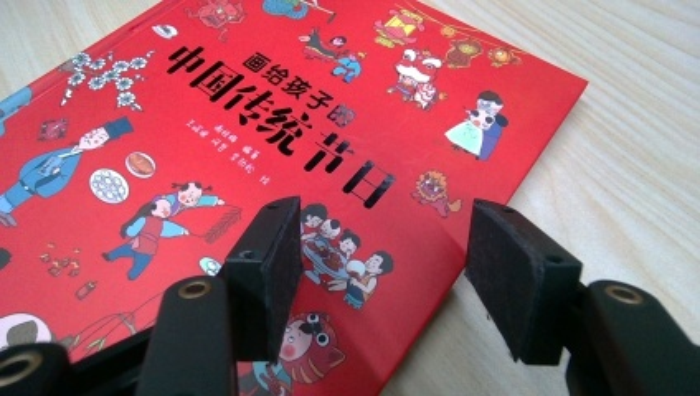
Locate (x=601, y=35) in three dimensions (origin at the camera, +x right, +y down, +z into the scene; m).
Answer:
(0.118, -0.076, 0.166)

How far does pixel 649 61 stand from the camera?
0.518 feet

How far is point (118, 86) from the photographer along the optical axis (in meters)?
0.142

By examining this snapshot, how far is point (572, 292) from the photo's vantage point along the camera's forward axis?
0.207 feet

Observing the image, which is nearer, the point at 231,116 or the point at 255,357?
the point at 255,357

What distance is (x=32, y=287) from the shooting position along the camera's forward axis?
10.7cm

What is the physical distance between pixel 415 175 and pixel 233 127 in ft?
0.223

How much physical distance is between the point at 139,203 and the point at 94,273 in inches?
0.97

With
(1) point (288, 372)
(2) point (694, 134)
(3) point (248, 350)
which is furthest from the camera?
(2) point (694, 134)

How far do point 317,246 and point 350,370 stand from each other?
0.036 meters

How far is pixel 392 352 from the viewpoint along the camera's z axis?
9.8cm

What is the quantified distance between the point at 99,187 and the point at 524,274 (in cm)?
13.1

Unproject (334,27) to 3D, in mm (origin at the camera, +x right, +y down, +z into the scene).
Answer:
(-7, -74, 155)

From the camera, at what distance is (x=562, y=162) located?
0.447ft

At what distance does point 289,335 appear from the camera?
100mm

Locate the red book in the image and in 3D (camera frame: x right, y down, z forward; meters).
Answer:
(248,106), at (-0.038, -0.035, 0.136)

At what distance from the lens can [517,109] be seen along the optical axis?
0.134 meters

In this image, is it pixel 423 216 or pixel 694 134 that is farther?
pixel 694 134
